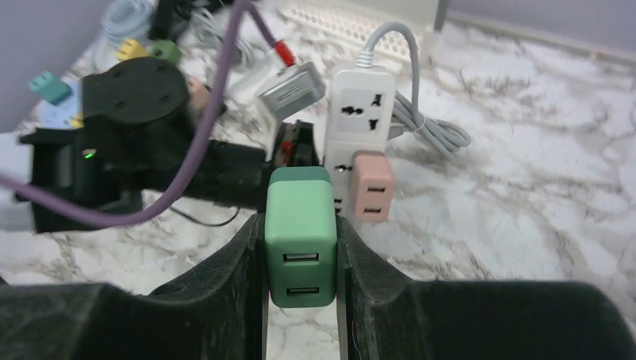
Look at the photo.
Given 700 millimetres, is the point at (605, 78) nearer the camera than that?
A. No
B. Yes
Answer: B. Yes
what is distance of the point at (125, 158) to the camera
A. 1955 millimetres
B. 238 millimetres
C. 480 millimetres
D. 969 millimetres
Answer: B. 238 millimetres
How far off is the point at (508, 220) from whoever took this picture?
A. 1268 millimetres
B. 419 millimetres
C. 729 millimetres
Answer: B. 419 millimetres
